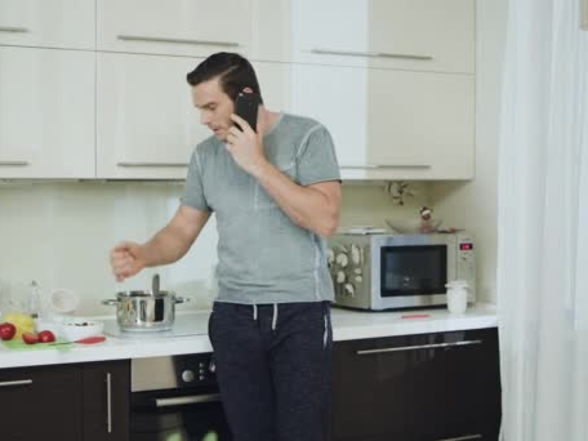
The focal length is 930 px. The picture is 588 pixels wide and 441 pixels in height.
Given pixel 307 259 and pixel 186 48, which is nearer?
pixel 307 259

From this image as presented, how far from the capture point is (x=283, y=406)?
2.39 meters

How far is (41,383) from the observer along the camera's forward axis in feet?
8.04

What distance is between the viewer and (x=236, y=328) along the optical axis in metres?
2.42

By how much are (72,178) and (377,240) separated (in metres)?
1.03

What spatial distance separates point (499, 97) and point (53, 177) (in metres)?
1.54

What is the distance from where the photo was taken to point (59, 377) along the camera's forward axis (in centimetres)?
247

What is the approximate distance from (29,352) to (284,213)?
0.75m

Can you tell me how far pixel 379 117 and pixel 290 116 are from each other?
0.83 metres

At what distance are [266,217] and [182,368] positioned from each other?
20.9 inches

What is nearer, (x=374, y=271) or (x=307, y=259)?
(x=307, y=259)

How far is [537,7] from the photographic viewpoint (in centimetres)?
271

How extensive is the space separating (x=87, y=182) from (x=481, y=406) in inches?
60.6

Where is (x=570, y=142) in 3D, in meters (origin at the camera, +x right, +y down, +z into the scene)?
(0.78, -0.22, 2.61)

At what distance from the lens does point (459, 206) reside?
3.49m

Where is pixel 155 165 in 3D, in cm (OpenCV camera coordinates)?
(-43, -17, 290)

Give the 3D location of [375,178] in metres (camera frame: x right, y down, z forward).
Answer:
(0.29, -0.15, 3.24)

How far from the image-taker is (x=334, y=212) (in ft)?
7.68

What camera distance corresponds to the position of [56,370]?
2465 millimetres

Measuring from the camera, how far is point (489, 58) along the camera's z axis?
329 cm

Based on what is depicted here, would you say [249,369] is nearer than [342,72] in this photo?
Yes
